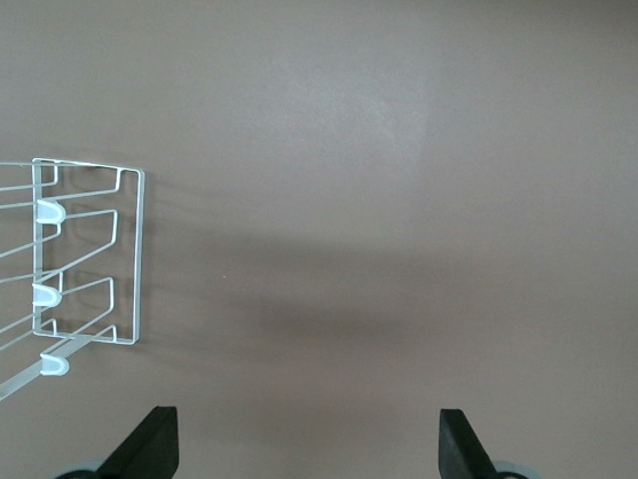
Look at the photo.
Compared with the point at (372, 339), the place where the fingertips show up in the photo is lower.
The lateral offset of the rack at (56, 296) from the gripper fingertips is 257 mm left.
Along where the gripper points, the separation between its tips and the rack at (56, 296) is 252 mm.
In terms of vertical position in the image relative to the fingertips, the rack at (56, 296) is further up.
